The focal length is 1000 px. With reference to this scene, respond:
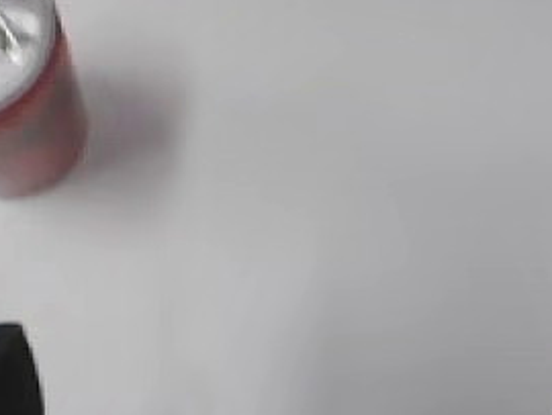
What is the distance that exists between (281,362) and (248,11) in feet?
0.471

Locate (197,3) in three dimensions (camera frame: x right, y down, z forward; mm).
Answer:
(-32, -84, 410)

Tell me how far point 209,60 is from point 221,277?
0.289ft

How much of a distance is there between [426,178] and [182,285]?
10.8cm

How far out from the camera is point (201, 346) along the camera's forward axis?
0.393 m

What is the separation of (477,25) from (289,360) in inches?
6.36

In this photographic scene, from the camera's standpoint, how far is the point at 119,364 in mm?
389

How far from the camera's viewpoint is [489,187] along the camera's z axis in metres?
0.414

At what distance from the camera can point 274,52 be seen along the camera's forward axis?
41.1 centimetres

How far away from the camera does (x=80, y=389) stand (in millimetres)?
387

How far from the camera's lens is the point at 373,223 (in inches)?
16.01

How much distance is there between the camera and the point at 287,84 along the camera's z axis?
41.0 centimetres

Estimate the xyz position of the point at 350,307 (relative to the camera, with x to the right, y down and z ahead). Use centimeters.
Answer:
(3.0, 4.0, 40.1)

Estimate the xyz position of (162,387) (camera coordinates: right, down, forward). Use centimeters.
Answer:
(-4.3, 6.9, 39.0)

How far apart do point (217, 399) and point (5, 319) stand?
0.086 metres

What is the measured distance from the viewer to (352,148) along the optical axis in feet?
1.343

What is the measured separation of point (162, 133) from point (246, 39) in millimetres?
52

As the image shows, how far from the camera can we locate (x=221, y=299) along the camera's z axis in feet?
1.301
